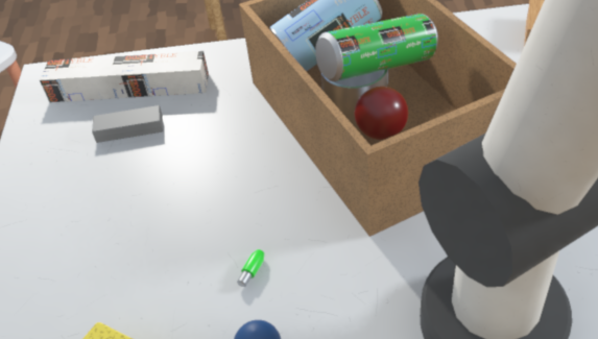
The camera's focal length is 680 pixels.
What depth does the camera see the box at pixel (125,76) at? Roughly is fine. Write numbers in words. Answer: eighty-seven centimetres
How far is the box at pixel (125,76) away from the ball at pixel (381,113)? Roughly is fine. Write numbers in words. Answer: thirty-six centimetres
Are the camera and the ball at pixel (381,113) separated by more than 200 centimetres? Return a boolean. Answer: false
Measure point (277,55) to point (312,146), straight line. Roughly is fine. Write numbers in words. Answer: eleven centimetres
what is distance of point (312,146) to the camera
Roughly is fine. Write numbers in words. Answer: seventy-six centimetres
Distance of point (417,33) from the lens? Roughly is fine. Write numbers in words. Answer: seventy-four centimetres
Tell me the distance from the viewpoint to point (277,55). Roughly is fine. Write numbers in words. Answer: seventy-five centimetres
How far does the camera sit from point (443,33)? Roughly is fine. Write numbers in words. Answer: seventy-eight centimetres
